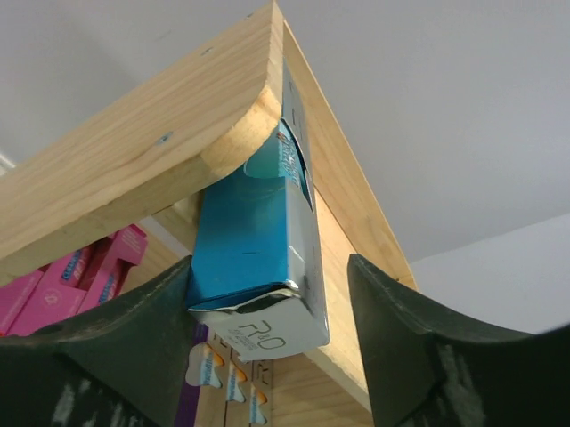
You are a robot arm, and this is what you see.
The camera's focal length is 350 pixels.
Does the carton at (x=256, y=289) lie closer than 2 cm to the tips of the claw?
No.

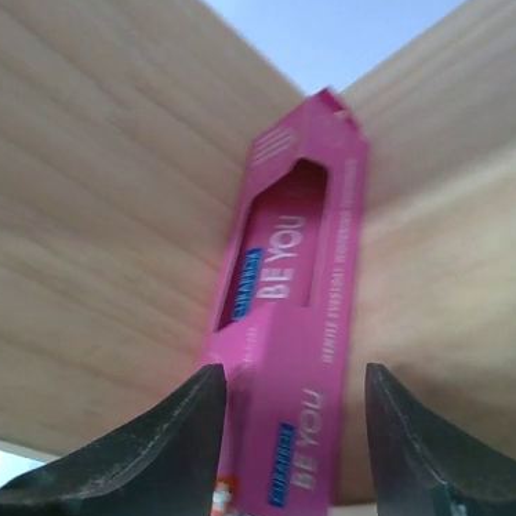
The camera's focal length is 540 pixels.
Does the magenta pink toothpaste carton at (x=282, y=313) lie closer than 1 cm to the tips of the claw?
No.

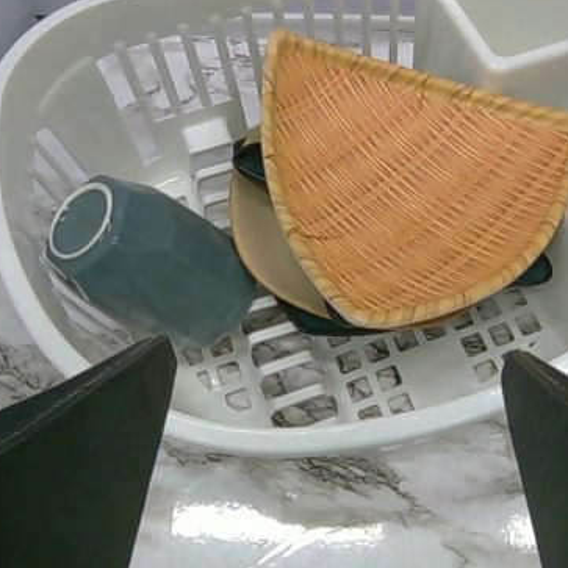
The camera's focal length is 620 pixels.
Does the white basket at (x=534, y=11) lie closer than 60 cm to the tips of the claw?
Yes.

